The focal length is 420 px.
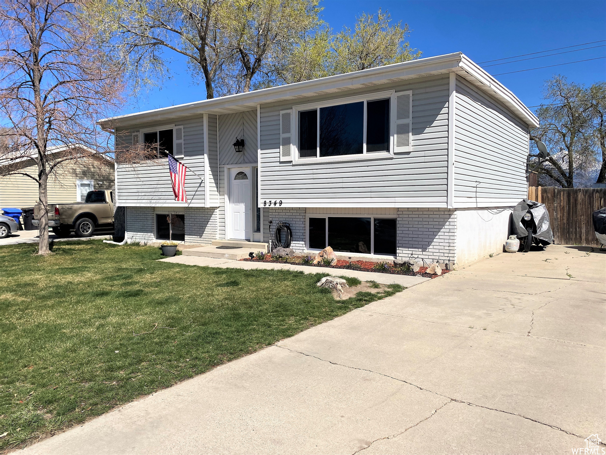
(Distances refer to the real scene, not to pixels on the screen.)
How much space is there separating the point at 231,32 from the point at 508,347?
19.3 meters

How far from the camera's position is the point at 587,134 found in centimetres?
2206

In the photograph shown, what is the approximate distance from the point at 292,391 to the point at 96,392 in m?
1.61

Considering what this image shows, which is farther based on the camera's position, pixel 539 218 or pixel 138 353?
pixel 539 218

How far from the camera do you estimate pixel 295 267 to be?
9.40 metres

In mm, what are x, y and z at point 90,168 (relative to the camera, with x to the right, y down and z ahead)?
(-11025, -3072, 21609)

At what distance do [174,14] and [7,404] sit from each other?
63.3 feet

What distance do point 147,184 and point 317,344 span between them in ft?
37.8

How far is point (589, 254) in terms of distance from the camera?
10.8m

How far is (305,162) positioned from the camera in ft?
34.3

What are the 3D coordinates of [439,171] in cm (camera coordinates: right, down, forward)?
(279, -114, 851)

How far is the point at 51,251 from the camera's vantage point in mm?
12414

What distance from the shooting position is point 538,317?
532 centimetres

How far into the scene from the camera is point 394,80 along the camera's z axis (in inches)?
348

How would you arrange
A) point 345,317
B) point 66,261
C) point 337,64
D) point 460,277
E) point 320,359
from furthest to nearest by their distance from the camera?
point 337,64 > point 66,261 > point 460,277 > point 345,317 > point 320,359

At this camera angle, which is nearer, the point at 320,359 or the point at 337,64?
the point at 320,359

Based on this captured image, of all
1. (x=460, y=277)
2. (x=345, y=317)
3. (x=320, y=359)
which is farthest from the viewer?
(x=460, y=277)

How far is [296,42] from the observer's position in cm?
2067

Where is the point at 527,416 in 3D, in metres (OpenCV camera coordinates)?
(1.60, 1.34, 2.97)

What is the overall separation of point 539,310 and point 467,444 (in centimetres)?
367

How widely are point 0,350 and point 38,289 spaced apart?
11.8 ft

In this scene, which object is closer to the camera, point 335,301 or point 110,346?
point 110,346

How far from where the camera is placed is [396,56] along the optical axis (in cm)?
2181
